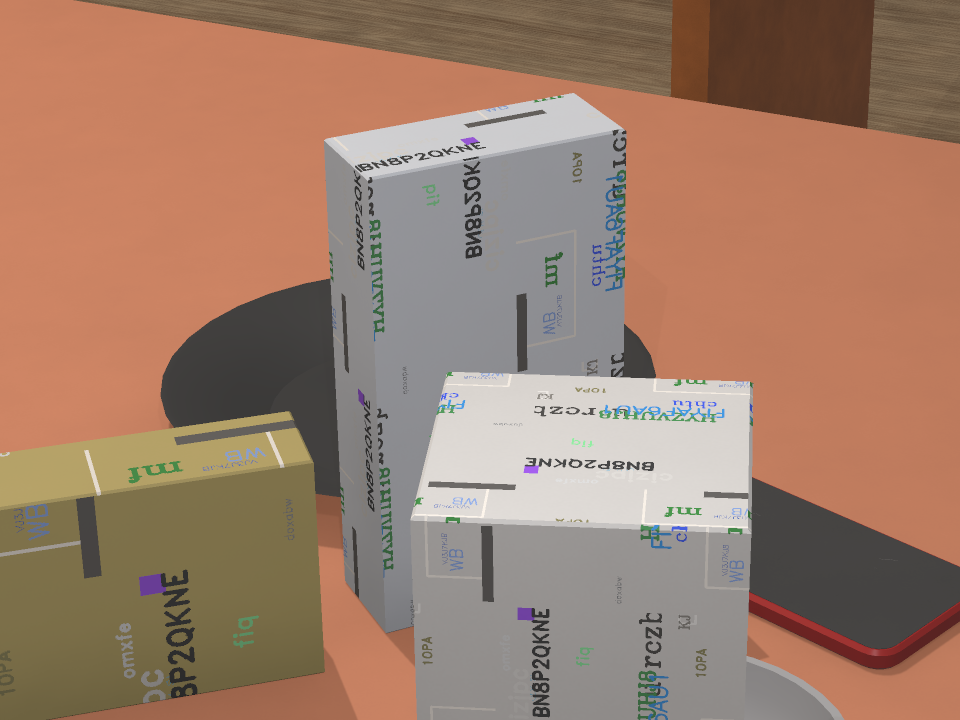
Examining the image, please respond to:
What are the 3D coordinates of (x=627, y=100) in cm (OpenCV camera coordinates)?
(8.0, -14.0, 135.4)

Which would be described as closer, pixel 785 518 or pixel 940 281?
pixel 785 518

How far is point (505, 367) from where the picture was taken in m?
0.868

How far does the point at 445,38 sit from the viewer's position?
3466mm

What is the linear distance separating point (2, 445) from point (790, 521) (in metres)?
0.323

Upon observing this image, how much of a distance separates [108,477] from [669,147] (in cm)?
53.8

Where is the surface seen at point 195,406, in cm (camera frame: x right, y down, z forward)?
(-11.5, 1.9, 101.6)

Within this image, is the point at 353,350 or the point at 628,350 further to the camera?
the point at 628,350

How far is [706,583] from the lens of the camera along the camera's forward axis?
21.31 inches

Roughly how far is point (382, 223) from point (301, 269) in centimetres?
35.0

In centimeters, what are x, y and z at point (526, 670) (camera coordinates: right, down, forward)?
(1.0, 6.9, 55.7)

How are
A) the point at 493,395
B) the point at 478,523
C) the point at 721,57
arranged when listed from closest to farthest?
the point at 478,523 < the point at 493,395 < the point at 721,57

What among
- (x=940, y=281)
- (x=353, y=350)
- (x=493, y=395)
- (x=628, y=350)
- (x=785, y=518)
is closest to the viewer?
(x=493, y=395)

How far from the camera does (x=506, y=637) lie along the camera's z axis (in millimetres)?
553

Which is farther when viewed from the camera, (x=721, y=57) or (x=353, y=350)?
(x=721, y=57)

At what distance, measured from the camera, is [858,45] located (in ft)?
8.202

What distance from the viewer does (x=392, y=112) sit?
134.4 cm

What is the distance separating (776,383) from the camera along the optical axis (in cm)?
106.0

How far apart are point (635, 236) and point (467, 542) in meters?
0.665

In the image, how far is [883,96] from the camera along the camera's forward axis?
3.244m

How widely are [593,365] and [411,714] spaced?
138 mm

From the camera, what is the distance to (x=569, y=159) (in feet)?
2.767

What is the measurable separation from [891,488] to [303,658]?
0.836 ft
